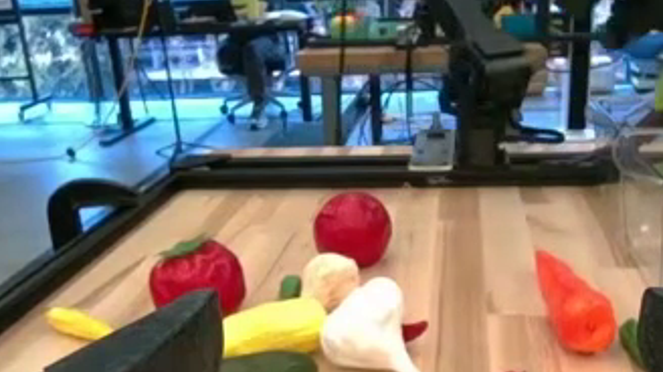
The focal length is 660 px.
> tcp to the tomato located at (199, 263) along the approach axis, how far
~12.5 in
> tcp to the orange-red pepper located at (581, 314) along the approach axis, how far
~10.9 in
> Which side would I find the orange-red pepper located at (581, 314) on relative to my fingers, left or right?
right
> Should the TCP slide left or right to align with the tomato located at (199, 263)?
left
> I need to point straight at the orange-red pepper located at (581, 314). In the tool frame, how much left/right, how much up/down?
4.9 in right, 6.0 in down
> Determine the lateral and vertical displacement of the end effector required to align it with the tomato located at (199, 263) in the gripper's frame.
5.1 in left, 5.3 in down
